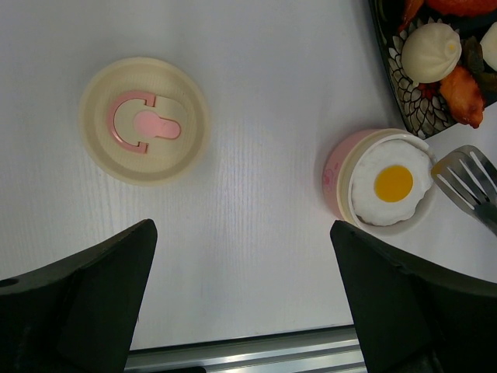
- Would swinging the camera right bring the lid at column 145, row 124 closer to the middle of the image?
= no
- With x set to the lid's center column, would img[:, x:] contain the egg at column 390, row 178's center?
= yes
